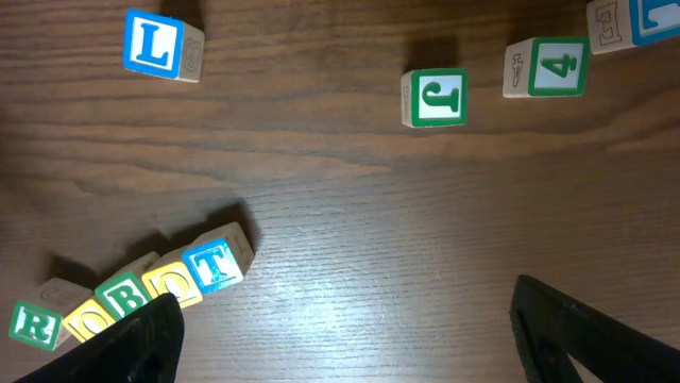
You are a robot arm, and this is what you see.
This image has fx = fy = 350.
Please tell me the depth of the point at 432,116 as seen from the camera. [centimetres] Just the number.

18.7

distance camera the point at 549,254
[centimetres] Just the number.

23.9

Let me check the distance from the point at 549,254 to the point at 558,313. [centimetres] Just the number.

19.2

